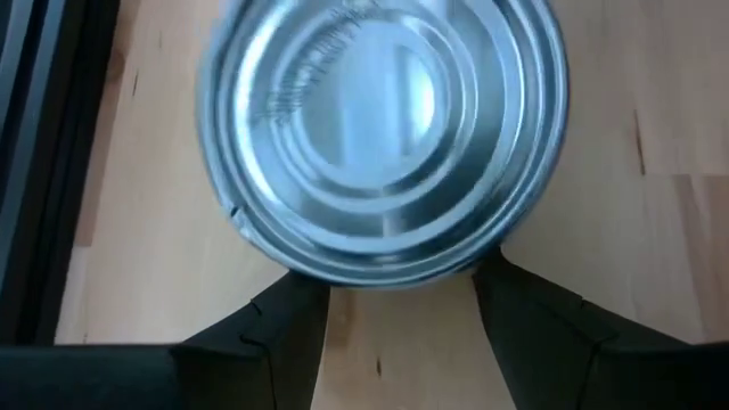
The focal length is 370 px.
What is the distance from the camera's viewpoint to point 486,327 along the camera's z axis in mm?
97

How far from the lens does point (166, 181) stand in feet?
0.425

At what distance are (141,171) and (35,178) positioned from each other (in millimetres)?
38

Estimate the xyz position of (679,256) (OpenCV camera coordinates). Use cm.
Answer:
(9.0, 1.4, 10.6)

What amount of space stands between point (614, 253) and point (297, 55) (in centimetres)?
10.3

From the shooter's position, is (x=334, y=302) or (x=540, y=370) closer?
(x=540, y=370)

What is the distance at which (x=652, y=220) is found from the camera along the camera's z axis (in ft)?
0.356

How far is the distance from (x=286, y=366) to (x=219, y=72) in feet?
0.201

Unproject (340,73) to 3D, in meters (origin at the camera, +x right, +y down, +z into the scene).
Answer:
(-0.006, -0.028, 0.076)

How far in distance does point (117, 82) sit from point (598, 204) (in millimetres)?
175

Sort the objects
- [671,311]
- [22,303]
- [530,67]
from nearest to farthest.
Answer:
[530,67] < [671,311] < [22,303]

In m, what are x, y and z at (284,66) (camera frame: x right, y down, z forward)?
(-0.018, -0.030, 0.078)

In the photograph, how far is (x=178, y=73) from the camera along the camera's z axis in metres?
0.138

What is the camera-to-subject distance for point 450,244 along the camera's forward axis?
0.071m

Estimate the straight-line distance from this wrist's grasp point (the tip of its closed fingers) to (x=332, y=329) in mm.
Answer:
28

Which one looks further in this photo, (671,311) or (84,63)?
(84,63)

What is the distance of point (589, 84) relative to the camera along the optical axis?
11.9cm

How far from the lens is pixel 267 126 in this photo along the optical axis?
77 mm

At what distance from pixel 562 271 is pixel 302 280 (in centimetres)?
7.6

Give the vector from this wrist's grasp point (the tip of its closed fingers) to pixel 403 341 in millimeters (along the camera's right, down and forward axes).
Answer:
(1, 21, 1)

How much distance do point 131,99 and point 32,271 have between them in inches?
2.77

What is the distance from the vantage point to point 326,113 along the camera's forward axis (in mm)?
76

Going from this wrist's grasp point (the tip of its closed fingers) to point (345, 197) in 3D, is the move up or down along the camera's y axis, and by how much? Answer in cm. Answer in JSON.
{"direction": "up", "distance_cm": 2.1}

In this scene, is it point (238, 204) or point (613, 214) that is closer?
point (238, 204)

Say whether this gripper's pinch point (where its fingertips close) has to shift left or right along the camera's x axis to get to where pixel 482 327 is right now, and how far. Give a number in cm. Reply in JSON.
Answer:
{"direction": "right", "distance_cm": 2.4}

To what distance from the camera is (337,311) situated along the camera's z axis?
4.50 inches

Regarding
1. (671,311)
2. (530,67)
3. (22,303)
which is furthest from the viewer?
(22,303)
